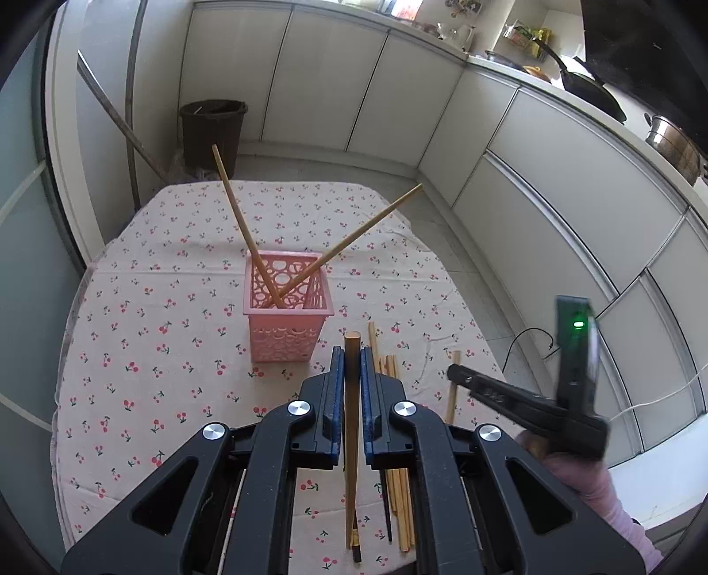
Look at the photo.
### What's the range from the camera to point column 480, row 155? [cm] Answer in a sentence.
It's 91.2cm away.

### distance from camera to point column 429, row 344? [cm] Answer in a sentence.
It's roughly 37.3cm from the lens.

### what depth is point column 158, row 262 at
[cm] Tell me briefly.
Looks like 32.0cm.

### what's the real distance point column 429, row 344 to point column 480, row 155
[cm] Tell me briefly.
~90.7cm

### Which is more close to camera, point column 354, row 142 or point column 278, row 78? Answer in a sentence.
Pretty sure it's point column 278, row 78.

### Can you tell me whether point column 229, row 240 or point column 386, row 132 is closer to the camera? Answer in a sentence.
Point column 229, row 240 is nearer.

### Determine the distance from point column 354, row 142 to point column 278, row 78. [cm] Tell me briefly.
About 47.8cm, straight-line.

